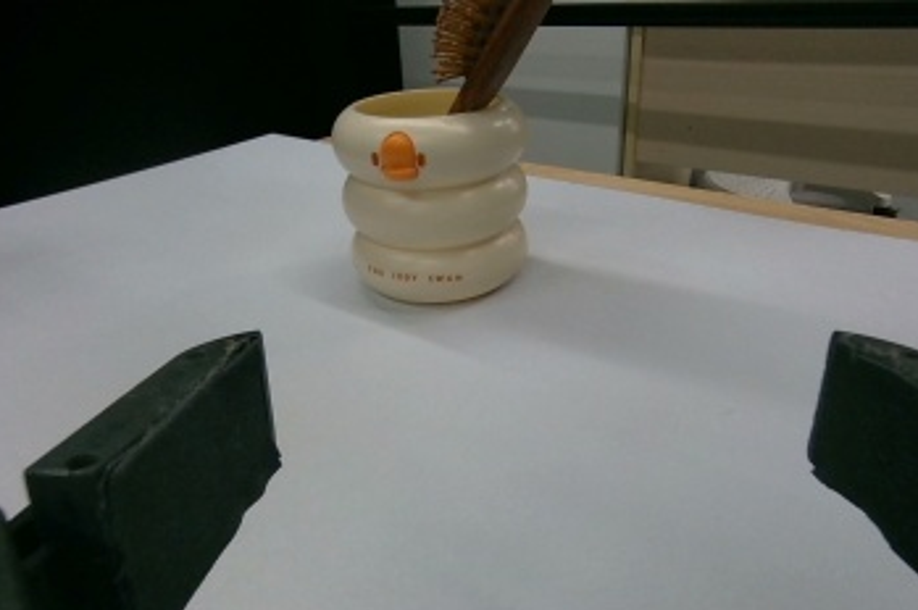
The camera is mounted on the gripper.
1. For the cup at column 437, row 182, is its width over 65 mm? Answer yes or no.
Yes
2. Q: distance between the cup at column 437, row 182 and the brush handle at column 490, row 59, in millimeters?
Roughly 60 mm.
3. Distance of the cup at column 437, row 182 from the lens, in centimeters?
Roughly 27.4 cm from the viewpoint.
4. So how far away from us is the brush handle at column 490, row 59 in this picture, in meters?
Roughly 0.259 m.
